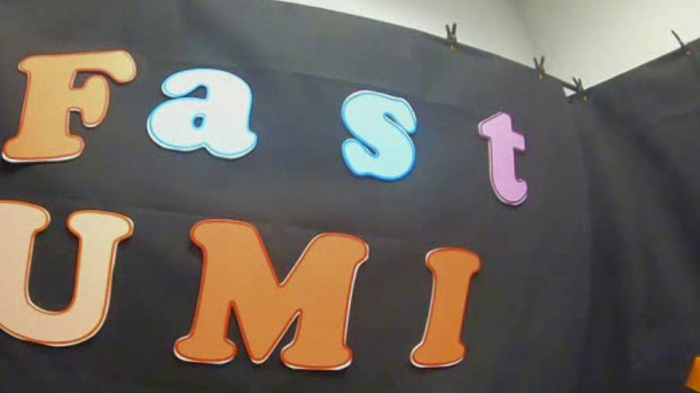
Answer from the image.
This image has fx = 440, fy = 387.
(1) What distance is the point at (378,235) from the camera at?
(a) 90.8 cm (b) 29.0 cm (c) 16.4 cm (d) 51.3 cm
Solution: a
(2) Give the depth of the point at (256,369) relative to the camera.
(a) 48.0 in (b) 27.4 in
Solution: b
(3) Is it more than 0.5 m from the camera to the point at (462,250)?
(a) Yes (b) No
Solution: a
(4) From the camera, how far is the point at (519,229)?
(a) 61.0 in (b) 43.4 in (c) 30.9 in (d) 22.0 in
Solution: b
